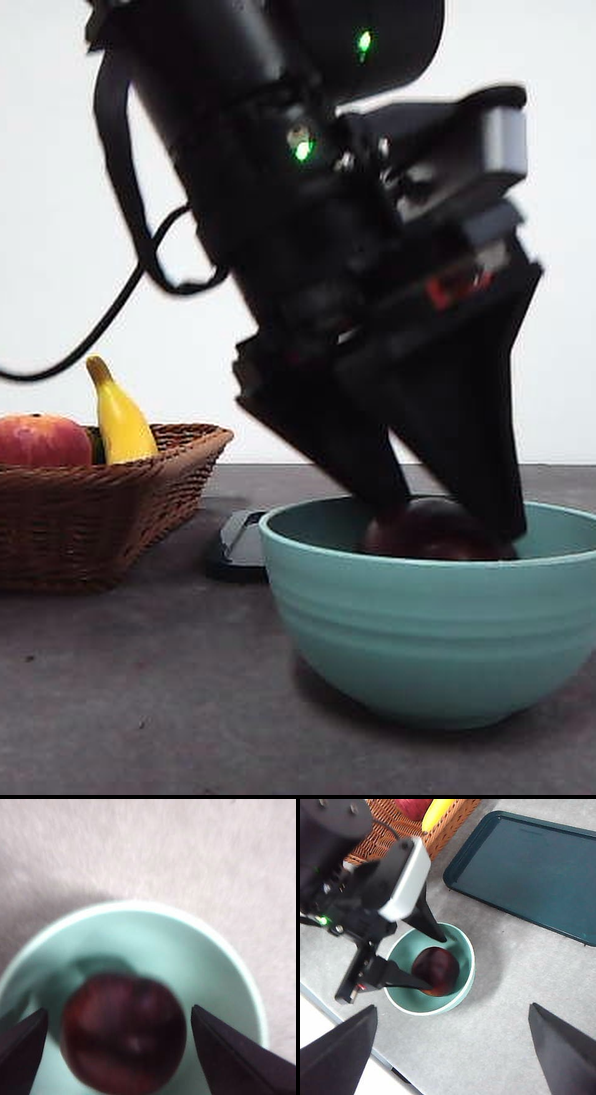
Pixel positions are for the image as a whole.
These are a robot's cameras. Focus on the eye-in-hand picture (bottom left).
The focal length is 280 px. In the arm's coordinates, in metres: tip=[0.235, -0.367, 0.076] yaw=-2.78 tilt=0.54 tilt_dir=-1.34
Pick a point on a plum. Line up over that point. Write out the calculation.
Plum: pixel (125, 1030)
Where the gripper would land: (122, 1014)
Offset right in the picture ~ 0.000 m
Offset up in the picture ~ -0.006 m
Picture right, in the arm's axes = (cos(yaw), sin(yaw)) = (cos(-2.78), sin(-2.78)) = (-0.935, -0.354)
Picture up, in the arm's axes = (-sin(yaw), cos(yaw)) = (0.354, -0.935)
Move = offset right * picture right + offset up * picture up = 0.000 * (-0.935, -0.354) + (-0.006) * (0.354, -0.935) = (-0.002, 0.006) m
Goal = tip + move = (0.235, -0.367) + (-0.002, 0.006) = (0.233, -0.361) m
Distance to move = sqrt((-0.002)**2 + 0.006**2) = 0.006 m
Lined up before moving (within 0.02 m)? 0.006 < 0.02, so yes
